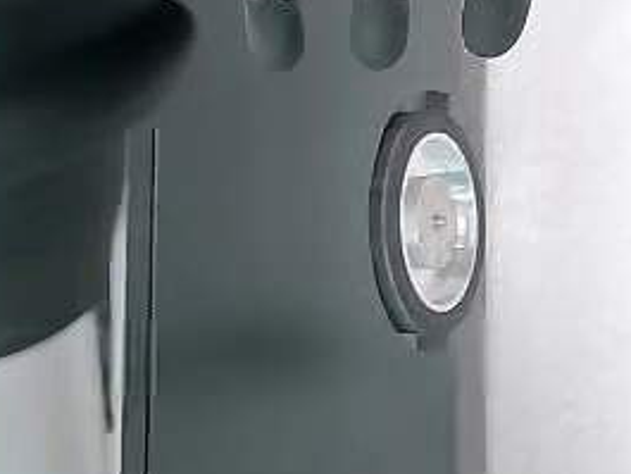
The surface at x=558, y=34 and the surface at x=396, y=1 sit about 561 mm from each other.
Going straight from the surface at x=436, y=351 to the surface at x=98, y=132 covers 578 mm.
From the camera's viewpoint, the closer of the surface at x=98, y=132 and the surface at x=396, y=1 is the surface at x=98, y=132.
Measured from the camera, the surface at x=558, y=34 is 691 mm away.
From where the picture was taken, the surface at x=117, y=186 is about 71 mm away.
